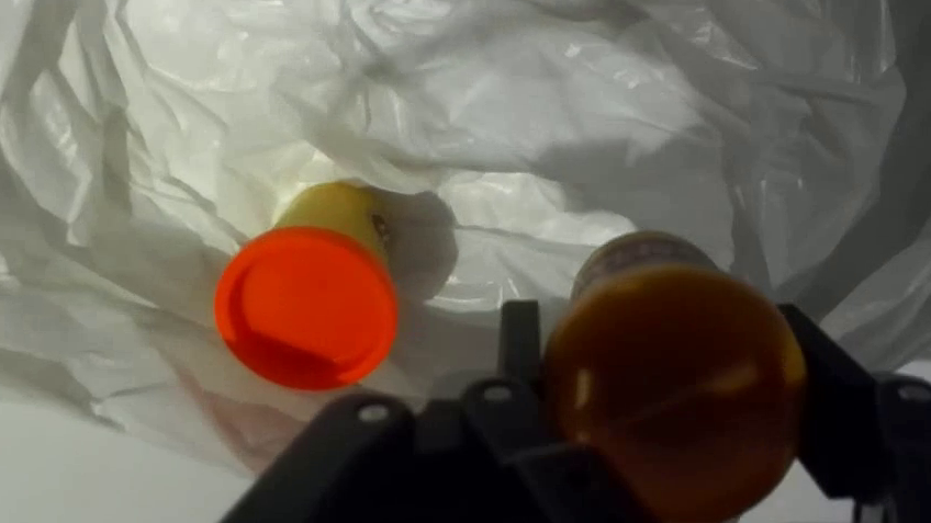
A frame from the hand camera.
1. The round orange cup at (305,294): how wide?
4.8 cm.
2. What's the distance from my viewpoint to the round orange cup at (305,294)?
22.1 cm.
